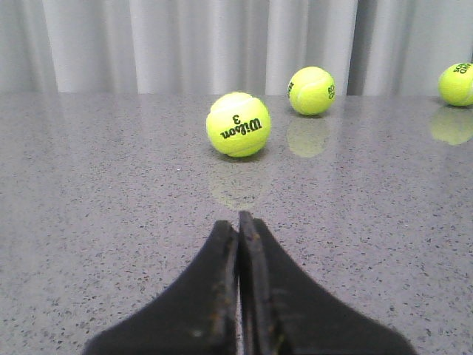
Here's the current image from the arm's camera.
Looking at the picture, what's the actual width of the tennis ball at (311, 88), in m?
0.060 metres
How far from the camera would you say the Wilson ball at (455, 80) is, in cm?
52.3 centimetres
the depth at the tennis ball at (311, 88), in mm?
466 millimetres
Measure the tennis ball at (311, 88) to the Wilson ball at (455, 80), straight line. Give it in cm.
22.4 centimetres
